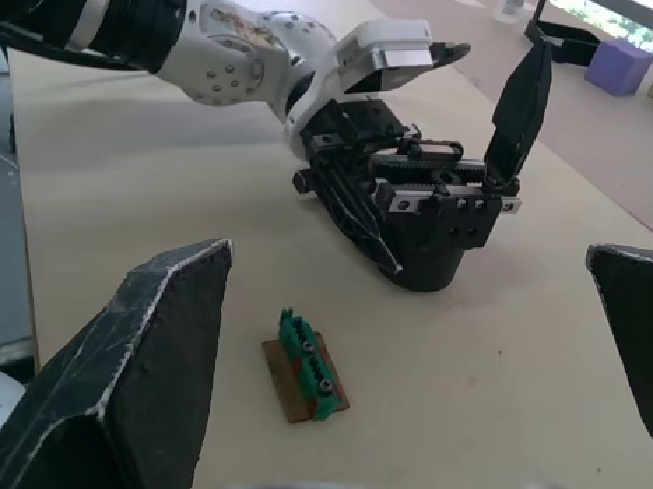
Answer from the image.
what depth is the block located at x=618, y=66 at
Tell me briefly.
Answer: The block located at x=618, y=66 is at a depth of 62.0 cm.
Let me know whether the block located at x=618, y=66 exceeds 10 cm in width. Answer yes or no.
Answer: No.
